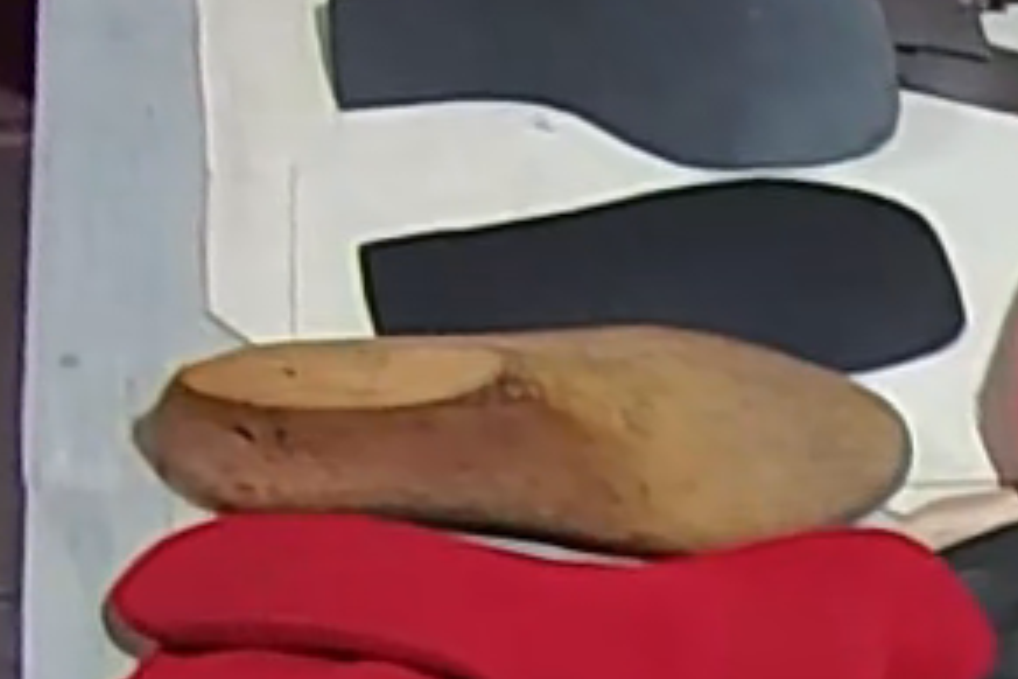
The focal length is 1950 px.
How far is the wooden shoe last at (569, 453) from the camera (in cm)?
62.4
